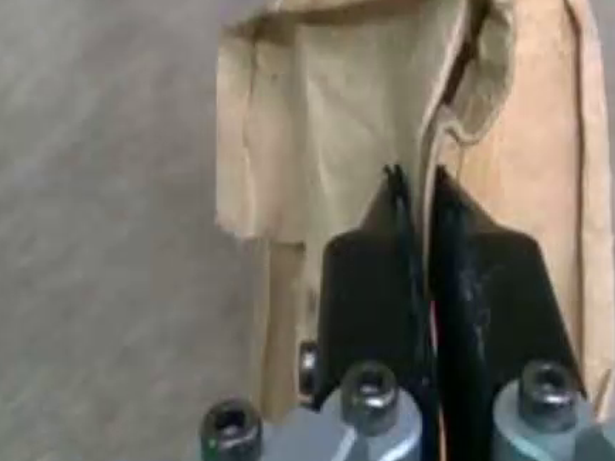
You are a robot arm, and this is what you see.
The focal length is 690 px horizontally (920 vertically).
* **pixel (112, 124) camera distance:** 0.224 metres
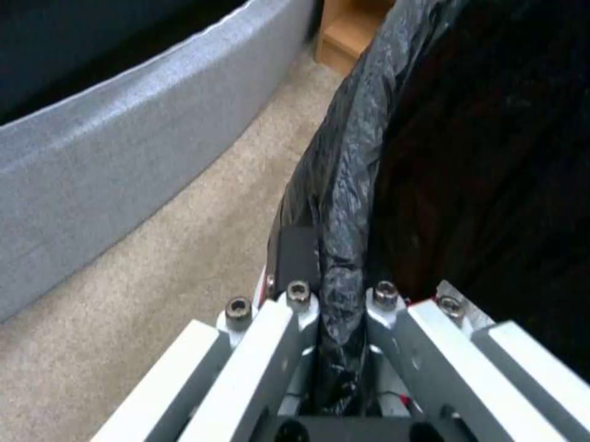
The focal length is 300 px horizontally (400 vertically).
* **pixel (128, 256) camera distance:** 0.474 metres
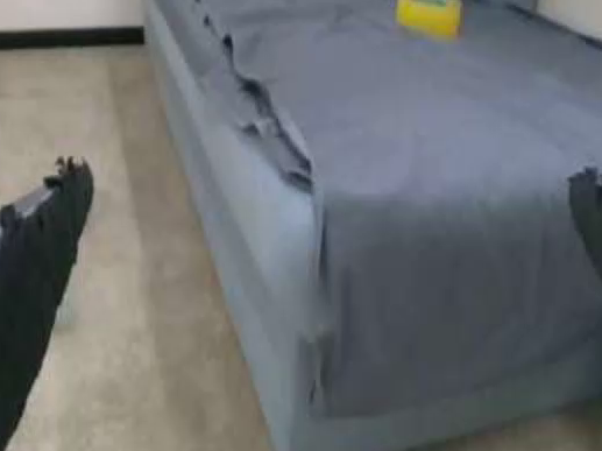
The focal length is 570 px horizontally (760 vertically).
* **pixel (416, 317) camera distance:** 0.591 metres
